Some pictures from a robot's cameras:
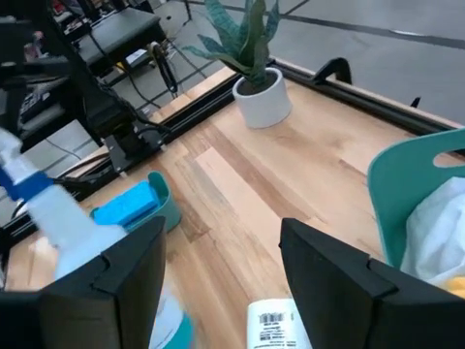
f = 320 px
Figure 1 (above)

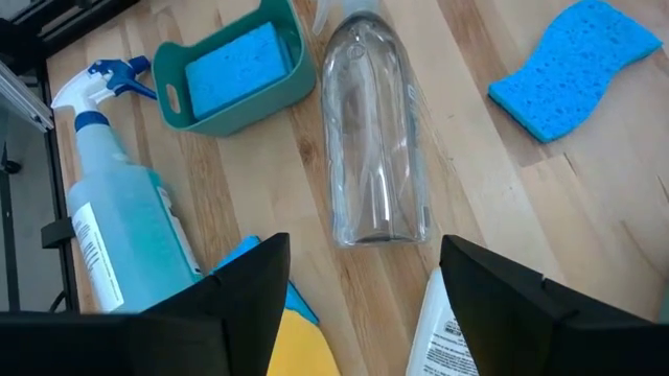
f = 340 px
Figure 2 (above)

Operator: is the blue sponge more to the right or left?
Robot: right
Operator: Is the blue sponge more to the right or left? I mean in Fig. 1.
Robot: left
